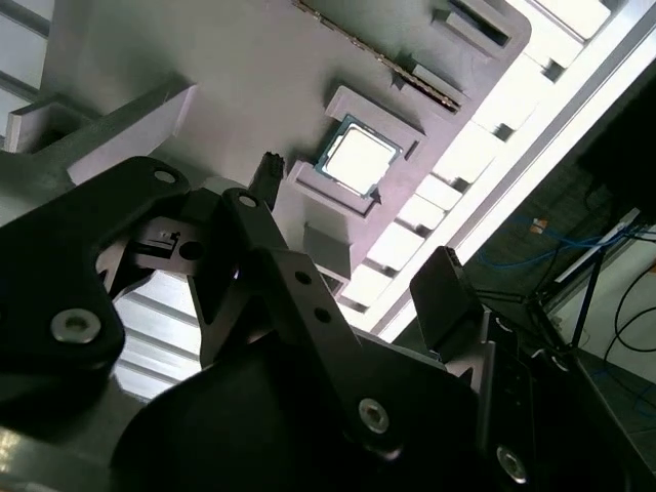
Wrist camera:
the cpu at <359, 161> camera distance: 230 mm.
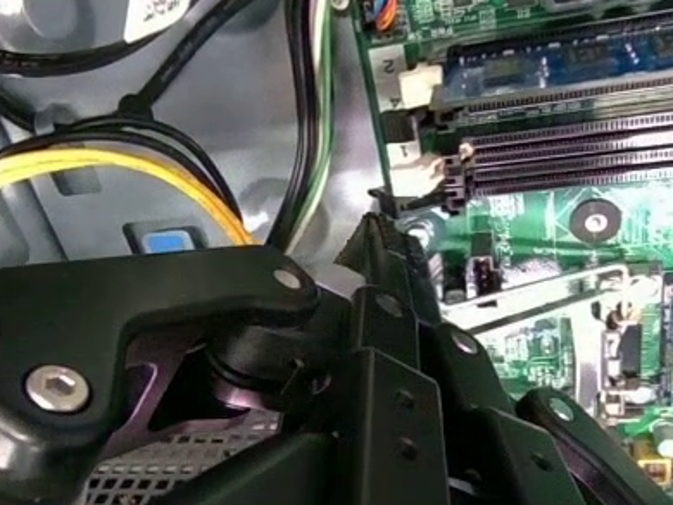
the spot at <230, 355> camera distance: 109 mm.
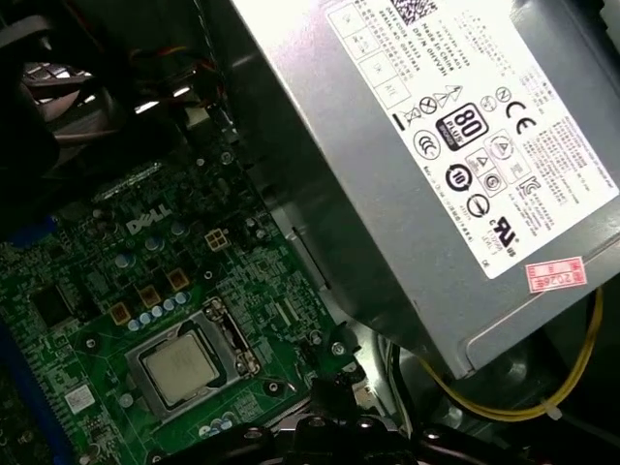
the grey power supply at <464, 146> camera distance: 94 mm.
